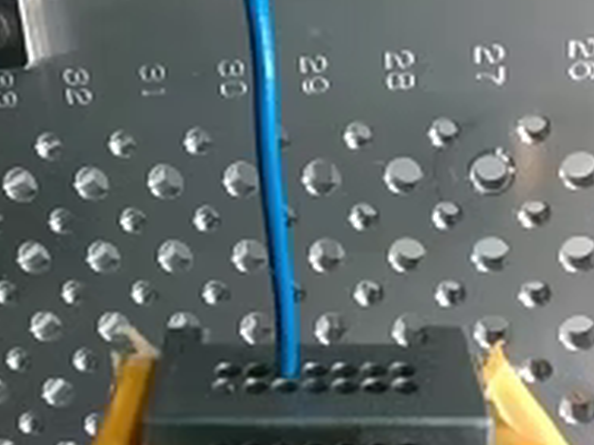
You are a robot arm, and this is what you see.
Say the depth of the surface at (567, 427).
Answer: About 235 mm.
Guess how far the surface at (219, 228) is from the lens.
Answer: About 240 mm.
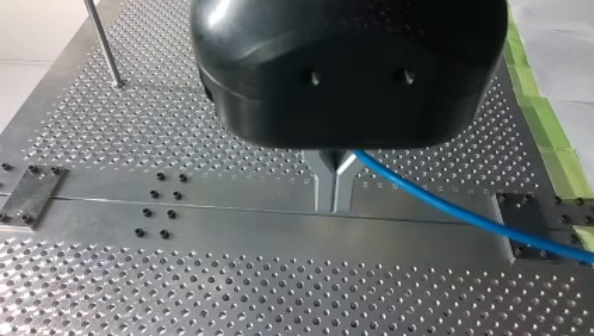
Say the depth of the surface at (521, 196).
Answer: About 561 mm.
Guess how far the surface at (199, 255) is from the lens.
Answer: About 500 mm.
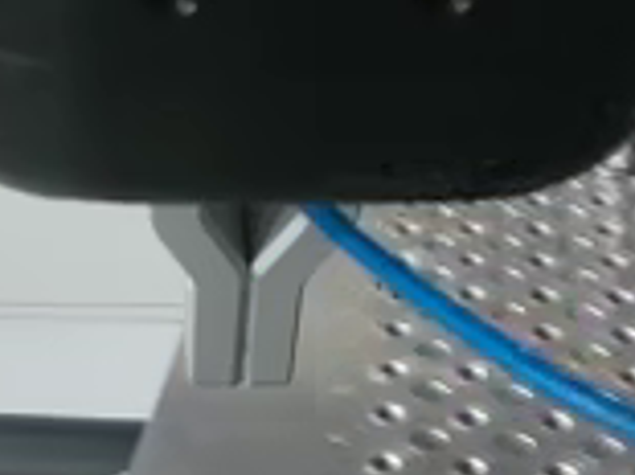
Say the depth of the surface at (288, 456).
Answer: About 308 mm.
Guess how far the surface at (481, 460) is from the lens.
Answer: About 304 mm.
